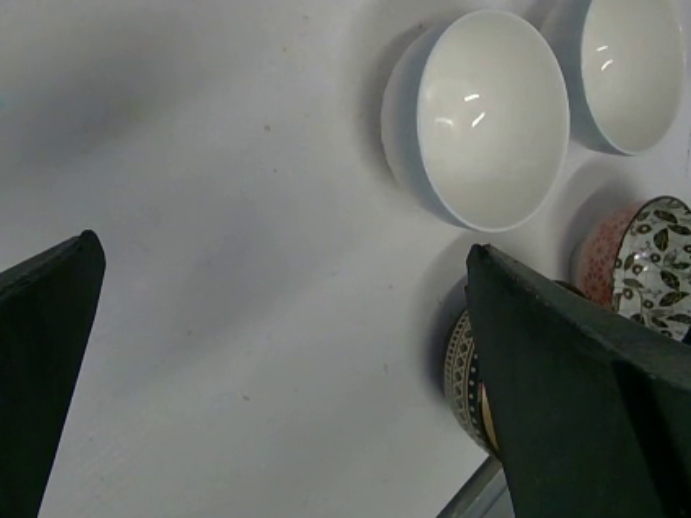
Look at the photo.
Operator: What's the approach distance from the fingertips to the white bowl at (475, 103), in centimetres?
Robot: Roughly 20.3cm
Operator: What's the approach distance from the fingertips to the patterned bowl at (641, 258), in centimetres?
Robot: Roughly 19.0cm
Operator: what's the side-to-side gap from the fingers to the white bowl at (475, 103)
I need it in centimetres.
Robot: 10.5cm to the right
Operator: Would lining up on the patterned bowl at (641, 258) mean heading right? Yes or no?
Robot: Yes
